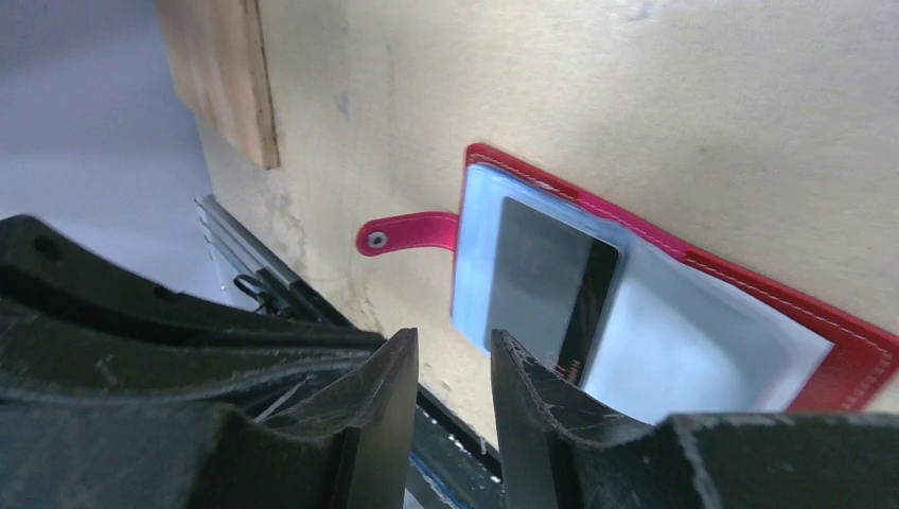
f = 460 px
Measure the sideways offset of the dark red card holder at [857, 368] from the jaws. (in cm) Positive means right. +10.9
